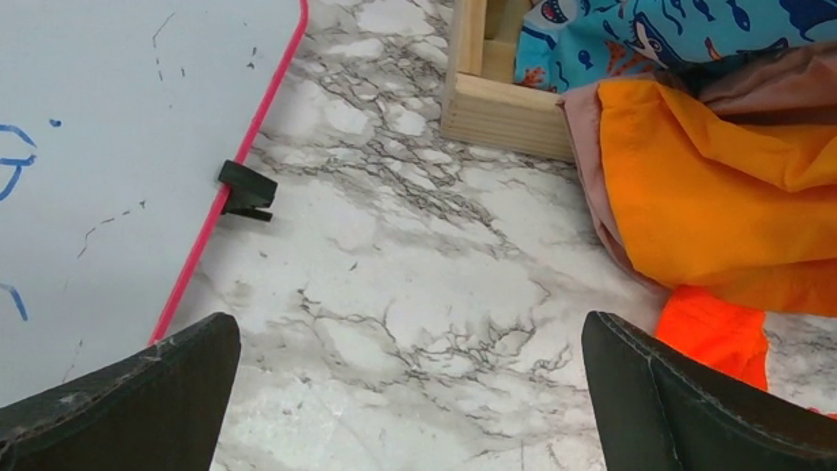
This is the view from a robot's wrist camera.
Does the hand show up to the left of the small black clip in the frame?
No

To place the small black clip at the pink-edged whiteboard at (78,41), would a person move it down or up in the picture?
up

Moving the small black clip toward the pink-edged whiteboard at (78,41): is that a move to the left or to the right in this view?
left

